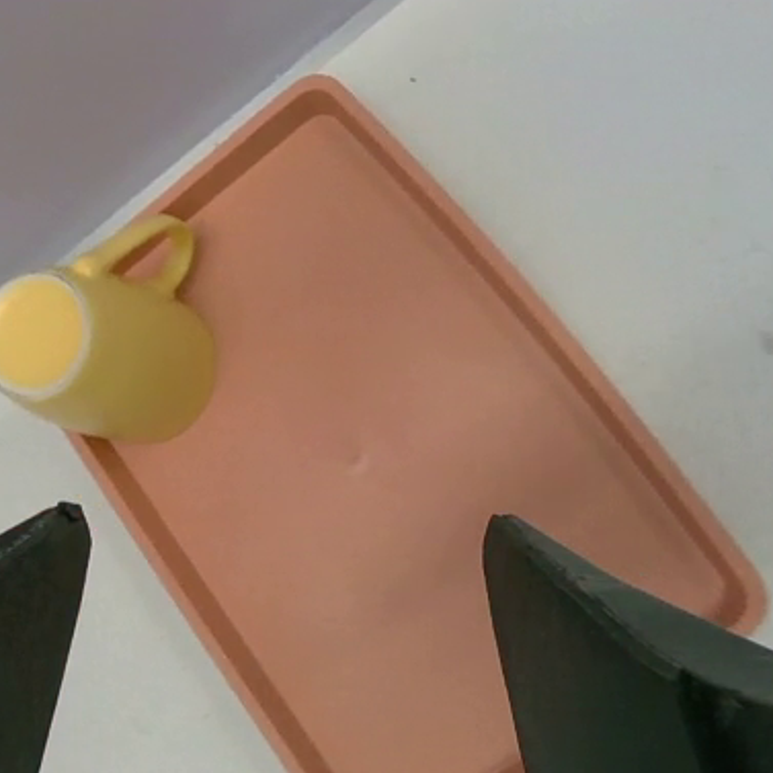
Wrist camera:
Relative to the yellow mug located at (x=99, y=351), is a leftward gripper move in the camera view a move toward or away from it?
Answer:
Toward
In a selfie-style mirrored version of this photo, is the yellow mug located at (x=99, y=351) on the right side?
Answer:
Yes
